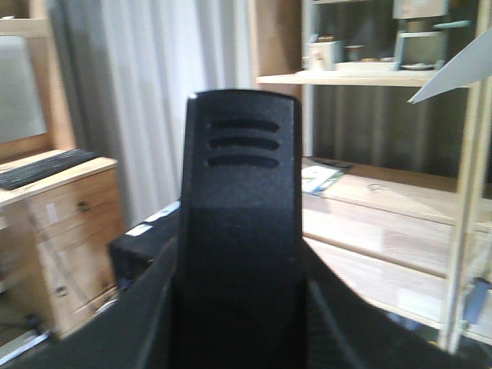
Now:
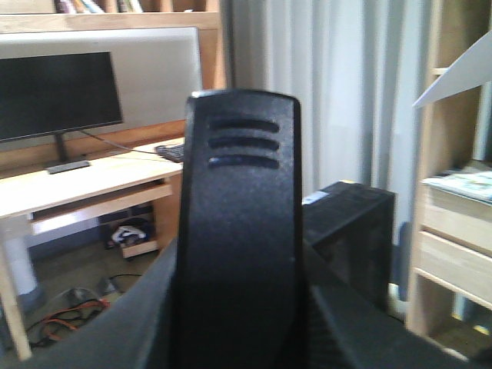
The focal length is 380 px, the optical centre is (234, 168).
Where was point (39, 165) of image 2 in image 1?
out of view
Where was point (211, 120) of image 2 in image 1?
moved
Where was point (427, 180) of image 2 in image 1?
hidden
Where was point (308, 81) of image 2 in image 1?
[156, 90]
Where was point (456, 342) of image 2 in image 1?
hidden
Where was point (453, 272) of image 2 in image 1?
hidden
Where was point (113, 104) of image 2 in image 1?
out of view
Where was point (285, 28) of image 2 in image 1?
[126, 36]
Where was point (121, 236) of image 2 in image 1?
out of view
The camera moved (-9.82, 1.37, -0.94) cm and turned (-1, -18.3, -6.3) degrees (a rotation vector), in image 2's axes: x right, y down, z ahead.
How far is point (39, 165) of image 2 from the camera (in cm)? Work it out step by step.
Match in image 1: out of view, so can't triangulate
Depth: about 161.8 cm
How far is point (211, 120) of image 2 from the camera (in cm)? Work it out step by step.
Match in image 1: it moved, so can't triangulate
Depth: about 10.9 cm
